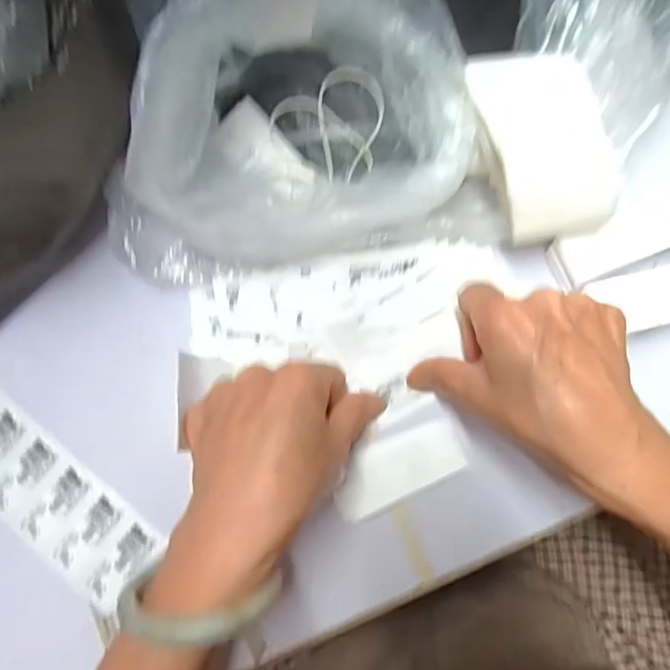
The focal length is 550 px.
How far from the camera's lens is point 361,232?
0.290 metres

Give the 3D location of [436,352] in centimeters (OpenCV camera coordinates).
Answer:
(6.2, 1.1, 32.6)

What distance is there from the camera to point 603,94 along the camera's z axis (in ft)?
1.072

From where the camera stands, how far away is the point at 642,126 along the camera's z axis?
31.4cm

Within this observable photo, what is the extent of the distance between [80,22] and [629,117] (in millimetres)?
291

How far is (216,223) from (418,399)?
0.501 ft

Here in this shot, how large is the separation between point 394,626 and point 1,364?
298mm

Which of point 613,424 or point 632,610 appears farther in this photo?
point 632,610

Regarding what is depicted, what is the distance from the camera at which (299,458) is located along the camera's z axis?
25.3cm

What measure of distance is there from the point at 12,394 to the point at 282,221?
0.200 metres

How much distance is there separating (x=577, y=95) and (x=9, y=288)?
328 millimetres

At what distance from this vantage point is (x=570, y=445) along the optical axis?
23.9 cm

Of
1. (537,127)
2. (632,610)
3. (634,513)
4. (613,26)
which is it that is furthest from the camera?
(632,610)

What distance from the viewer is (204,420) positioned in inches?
10.97

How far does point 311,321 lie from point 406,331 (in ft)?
0.184

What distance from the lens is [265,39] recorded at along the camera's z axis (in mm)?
275

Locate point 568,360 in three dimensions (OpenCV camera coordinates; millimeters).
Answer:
(108, 12, 243)

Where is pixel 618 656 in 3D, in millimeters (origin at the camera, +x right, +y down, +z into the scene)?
(187, 213, 341)

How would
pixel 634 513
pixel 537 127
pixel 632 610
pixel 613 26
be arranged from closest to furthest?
pixel 634 513, pixel 537 127, pixel 613 26, pixel 632 610

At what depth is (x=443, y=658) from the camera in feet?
1.143

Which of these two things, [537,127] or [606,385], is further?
[537,127]

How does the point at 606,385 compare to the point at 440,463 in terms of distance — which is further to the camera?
the point at 440,463

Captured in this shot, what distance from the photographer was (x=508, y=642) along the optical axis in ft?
1.144
